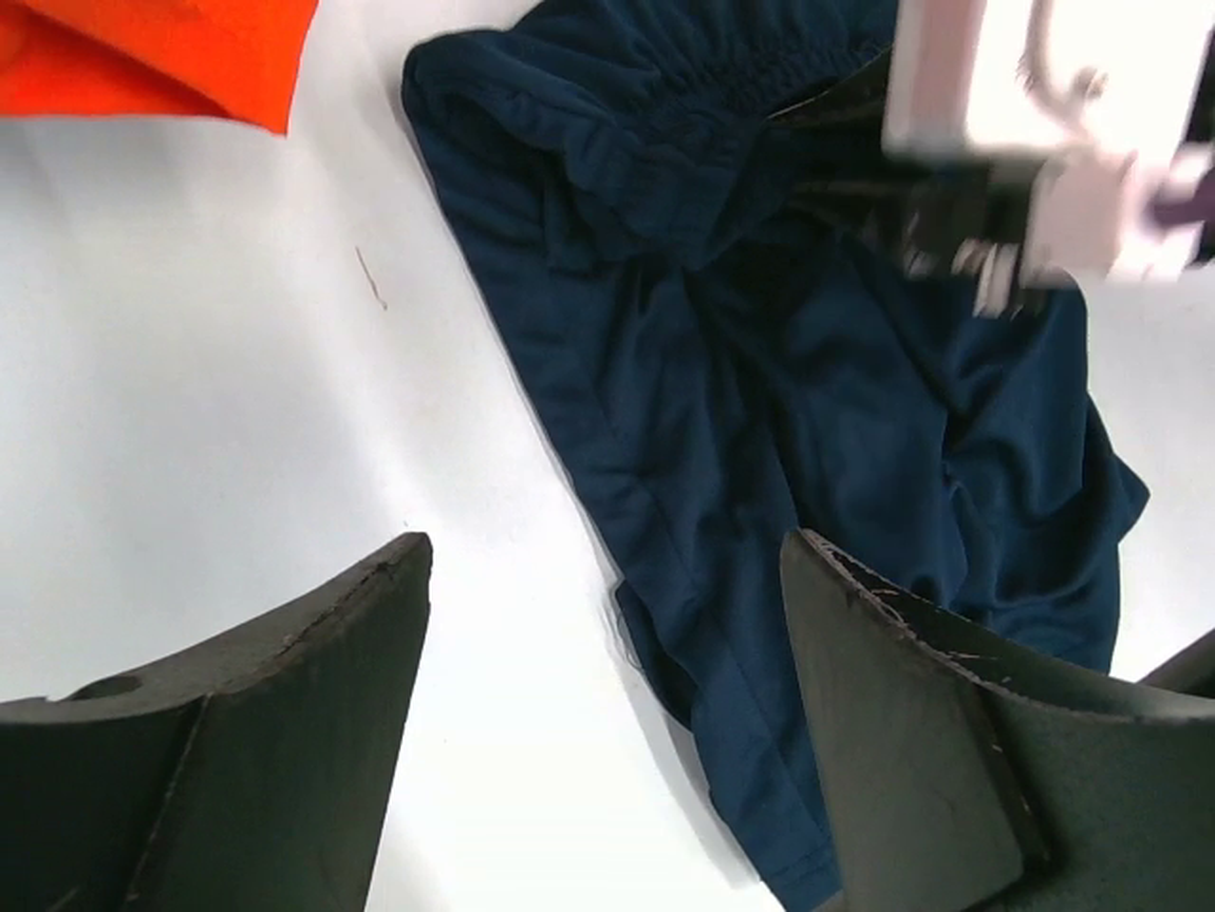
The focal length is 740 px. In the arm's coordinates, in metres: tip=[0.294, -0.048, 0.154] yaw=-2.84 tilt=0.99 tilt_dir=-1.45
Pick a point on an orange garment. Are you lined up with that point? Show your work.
Orange garment: pixel (78, 57)
Spot straight below the gripper: (511, 540)
Error right in the picture ≈ -0.112 m
Error up in the picture ≈ 0.109 m
Picture right, in the arm's axes = (cos(yaw), sin(yaw)) = (cos(-2.84), sin(-2.84)) = (-0.955, -0.297)
Picture up, in the arm's axes = (-sin(yaw), cos(yaw)) = (0.297, -0.955)
Move = error right × picture right + error up × picture up = -0.112 × (-0.955, -0.297) + 0.109 × (0.297, -0.955) = (0.139, -0.071) m
Goal = tip + move = (0.294, -0.048) + (0.139, -0.071) = (0.433, -0.119) m
Distance to move = √(0.139² + (-0.071)²) = 0.156 m
Lined up (within 0.02 m)? 0.156 ≥ 0.02, so no
